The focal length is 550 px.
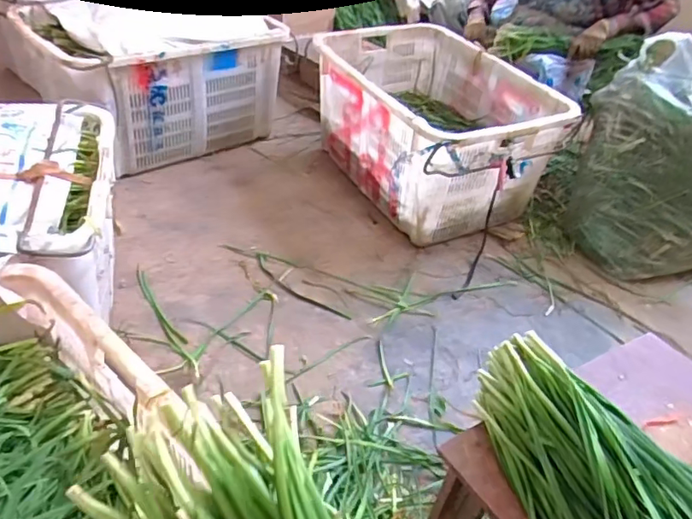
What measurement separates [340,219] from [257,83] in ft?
1.73

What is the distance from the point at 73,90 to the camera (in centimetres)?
139.0

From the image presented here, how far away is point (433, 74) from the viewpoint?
1.84 metres

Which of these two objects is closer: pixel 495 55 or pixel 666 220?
pixel 666 220

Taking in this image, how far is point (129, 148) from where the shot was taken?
151.8 centimetres

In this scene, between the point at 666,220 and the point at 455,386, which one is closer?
the point at 455,386

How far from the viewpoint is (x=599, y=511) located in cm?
55.8

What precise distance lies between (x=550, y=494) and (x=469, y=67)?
137.6cm

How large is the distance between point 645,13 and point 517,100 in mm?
481

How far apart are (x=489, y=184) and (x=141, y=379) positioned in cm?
101.7

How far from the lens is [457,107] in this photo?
1757mm

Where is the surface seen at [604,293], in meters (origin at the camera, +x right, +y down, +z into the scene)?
(0.664, 0.087, 1.410)

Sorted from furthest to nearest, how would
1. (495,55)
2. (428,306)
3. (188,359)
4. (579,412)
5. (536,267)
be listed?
(495,55) > (536,267) > (428,306) > (188,359) > (579,412)

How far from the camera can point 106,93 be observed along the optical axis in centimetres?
138.3

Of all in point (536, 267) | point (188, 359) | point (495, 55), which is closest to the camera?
point (188, 359)

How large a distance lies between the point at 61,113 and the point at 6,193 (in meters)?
0.28

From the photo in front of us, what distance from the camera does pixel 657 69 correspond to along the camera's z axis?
4.359 feet

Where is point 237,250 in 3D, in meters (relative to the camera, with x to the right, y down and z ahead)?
(-0.274, -0.023, 1.392)

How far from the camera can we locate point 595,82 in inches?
72.38

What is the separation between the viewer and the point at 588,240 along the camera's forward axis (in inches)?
58.07

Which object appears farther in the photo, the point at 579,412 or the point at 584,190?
the point at 584,190

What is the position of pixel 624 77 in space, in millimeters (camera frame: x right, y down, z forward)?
(711, -467, 1403)

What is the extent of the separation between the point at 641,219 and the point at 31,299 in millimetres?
1353
